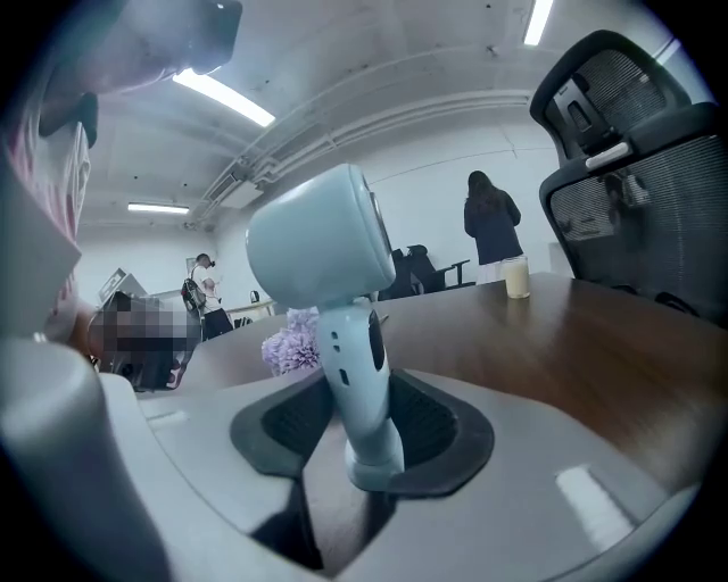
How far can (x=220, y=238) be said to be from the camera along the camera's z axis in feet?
12.81

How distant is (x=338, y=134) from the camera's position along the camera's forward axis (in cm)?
184.7

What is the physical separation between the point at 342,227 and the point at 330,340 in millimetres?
51

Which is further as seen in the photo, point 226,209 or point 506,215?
point 226,209

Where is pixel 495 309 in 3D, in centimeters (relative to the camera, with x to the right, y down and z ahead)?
(24.9, 4.9, 27.6)

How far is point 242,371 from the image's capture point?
26.2cm

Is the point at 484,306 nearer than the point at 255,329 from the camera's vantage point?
Yes

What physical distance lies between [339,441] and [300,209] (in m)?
0.17

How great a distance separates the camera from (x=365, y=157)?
2334mm

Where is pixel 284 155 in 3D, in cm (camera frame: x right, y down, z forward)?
(-139.1, -228.0, 244.4)

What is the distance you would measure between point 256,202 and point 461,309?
4.27m

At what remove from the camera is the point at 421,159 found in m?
2.07

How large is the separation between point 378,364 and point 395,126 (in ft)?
9.13

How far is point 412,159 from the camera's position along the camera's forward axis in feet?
6.93

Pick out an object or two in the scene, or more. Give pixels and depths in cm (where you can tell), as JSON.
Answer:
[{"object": "pale cup", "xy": [518, 277], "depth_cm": 27.8}, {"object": "black office chair", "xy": [648, 171]}]

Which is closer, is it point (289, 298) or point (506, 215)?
point (289, 298)

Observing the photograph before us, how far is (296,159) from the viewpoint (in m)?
2.20

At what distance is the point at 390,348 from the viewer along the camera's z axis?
0.834 feet
